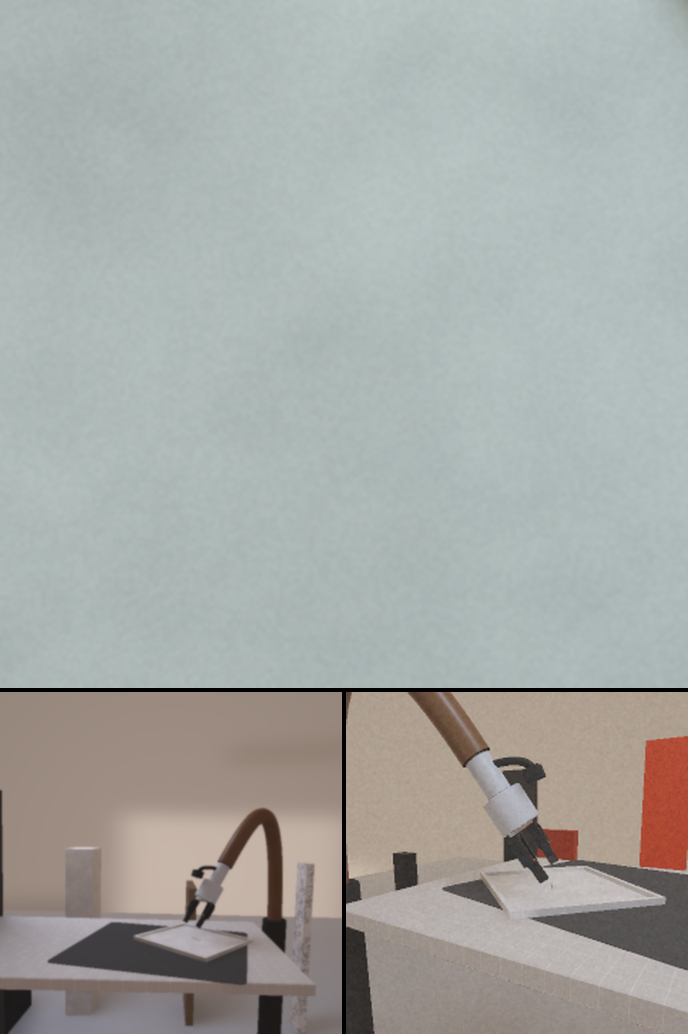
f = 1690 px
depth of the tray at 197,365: 20.2 centimetres.
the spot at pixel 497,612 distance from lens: 19.1 centimetres.
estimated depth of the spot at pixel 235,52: 21.8 centimetres.
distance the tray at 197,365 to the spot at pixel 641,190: 5.9 centimetres.
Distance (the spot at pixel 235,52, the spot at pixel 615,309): 5.9 centimetres.
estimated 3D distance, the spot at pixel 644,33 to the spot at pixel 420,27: 2.8 centimetres.
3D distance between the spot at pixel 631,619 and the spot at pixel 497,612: 1.5 centimetres.
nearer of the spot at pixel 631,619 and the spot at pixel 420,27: The spot at pixel 631,619.
